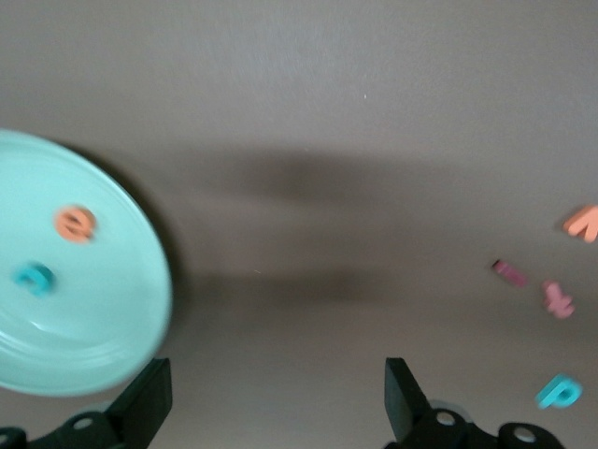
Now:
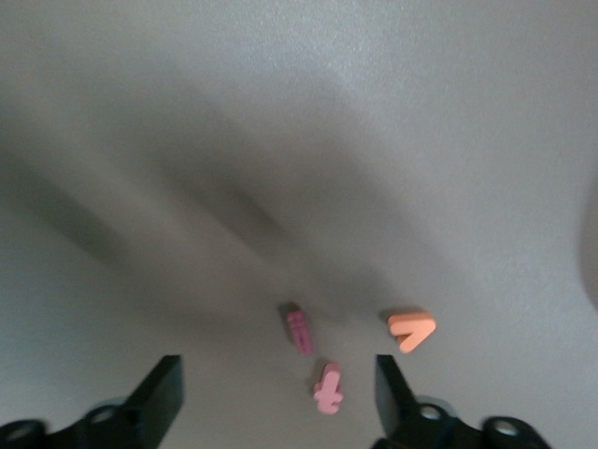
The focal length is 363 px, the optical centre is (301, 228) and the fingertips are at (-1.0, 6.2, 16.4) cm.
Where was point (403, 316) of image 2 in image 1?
[572, 219]
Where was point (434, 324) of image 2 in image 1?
out of view
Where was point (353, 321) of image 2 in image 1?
[540, 244]
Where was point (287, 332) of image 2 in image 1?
[504, 280]
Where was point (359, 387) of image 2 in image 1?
[578, 282]
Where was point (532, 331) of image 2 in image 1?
out of view
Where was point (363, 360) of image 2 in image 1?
[566, 265]
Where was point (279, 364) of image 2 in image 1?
[510, 303]
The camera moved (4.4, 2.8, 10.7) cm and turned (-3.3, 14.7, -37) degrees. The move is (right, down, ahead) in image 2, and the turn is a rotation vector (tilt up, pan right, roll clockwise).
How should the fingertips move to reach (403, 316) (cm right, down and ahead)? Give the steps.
Match in image 1: (572, 219)
Lens distortion: small, but the point shifts too little to triangulate reliably
Estimated depth ≈ 20.6 cm
Right of the camera = (x − centre x) × depth ÷ focal length = (403 − 301) × 20.6 ÷ 363 = 5.8 cm
Down from the camera = (y − centre y) × depth ÷ focal length = (316 − 228) × 20.6 ÷ 363 = 5.0 cm
Offset = (right, down, depth) − fingertips = (5.8, 5.0, 20.6) − (-1.0, 6.2, 16.4) = (6.8, -1.2, 4.2) cm
Is that point where the fingertips would close? no
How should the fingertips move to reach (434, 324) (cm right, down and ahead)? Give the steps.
Match in image 1: out of view, so can't triangulate
Estimated depth ≈ 20.4 cm
Right of the camera = (x − centre x) × depth ÷ focal length = (434 − 301) × 20.4 ÷ 363 = 7.5 cm
Down from the camera = (y − centre y) × depth ÷ focal length = (324 − 228) × 20.4 ÷ 363 = 5.4 cm
Offset = (right, down, depth) − fingertips = (7.5, 5.4, 20.4) − (-1.0, 6.2, 16.4) = (8.5, -0.8, 4.0) cm
Is that point where the fingertips would close? no
